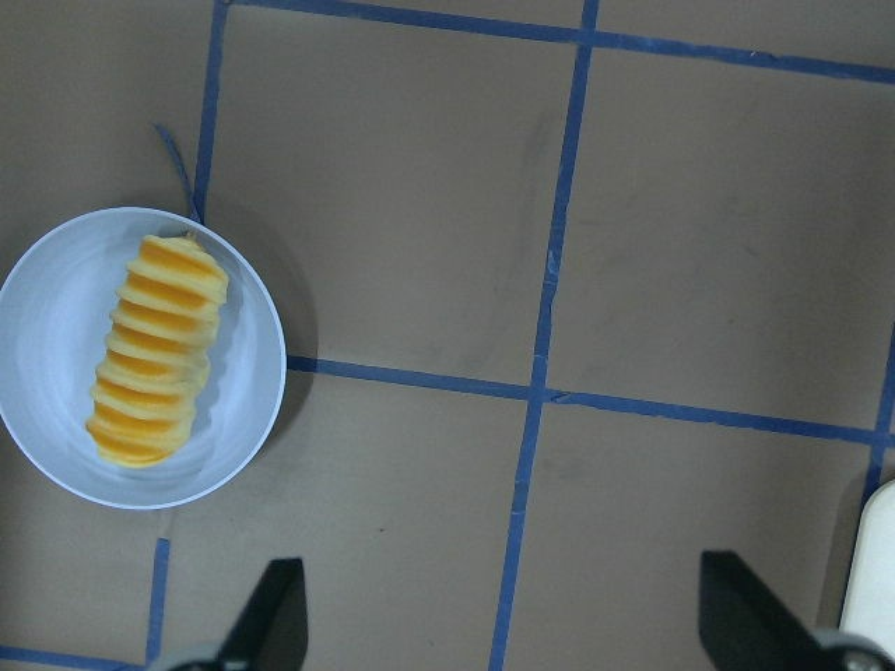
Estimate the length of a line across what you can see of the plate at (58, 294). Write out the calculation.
Real size: about 19.9 cm
Opposite edges: (143, 208), (143, 508)
Size in pixels = 508 - 208 = 300 px
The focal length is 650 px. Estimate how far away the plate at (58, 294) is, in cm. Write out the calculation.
Depth = focal length * real size / size in pixels = 650 * 19.9 / 300 = 43.1 cm
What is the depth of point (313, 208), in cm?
44.3
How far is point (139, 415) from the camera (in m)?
0.407
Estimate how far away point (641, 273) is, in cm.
44.1
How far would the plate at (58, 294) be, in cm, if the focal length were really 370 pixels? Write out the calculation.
Depth = focal length * real size / size in pixels = 370 * 19.9 / 300 = 24.5 cm
